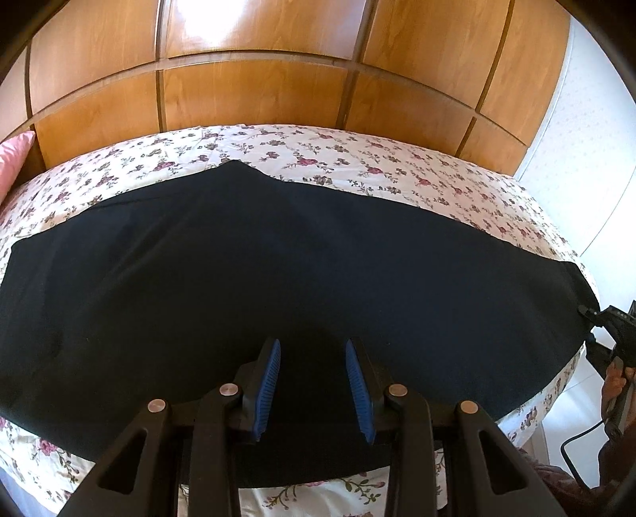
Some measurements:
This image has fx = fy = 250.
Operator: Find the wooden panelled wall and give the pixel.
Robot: (258, 68)
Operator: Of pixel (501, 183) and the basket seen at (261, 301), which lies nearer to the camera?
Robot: I can't find the basket in this picture.
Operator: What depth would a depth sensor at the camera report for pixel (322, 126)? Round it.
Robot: Around 45 cm.
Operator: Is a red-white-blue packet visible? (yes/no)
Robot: no
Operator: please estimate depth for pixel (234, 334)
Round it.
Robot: Maybe 14 cm.
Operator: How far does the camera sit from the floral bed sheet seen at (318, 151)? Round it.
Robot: I'd estimate 33 cm.
